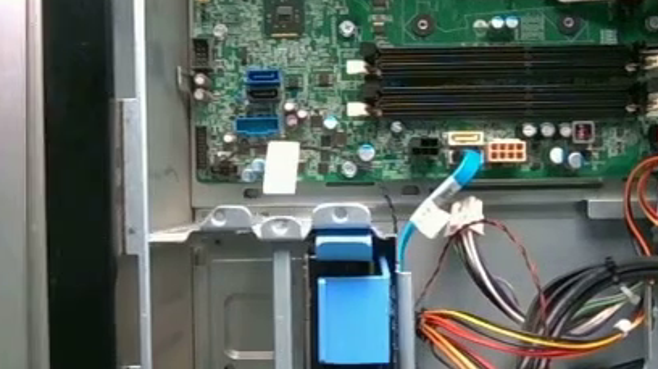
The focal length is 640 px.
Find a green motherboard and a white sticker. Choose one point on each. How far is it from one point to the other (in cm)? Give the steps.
Green motherboard: at (383, 24), depth ≈ 32.5 cm
White sticker: at (281, 153), depth ≈ 27.2 cm
Offset across the image ≈ 8.5 cm
Depth offset = 32.5 - 27.2 = 5.3 cm
Total distance = √(offset across the image² + depth offset²) = √(8.5² + 5.3²) = 10.0 cm
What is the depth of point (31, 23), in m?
0.35
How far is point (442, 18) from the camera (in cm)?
32.6
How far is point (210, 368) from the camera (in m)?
0.34
